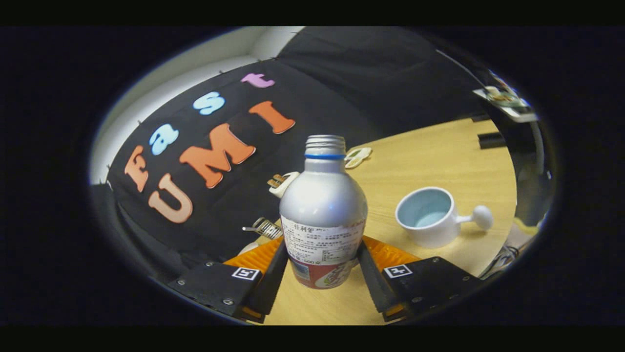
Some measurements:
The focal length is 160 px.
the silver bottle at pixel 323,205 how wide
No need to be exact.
57 millimeters
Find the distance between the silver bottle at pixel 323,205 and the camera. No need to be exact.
89 millimeters
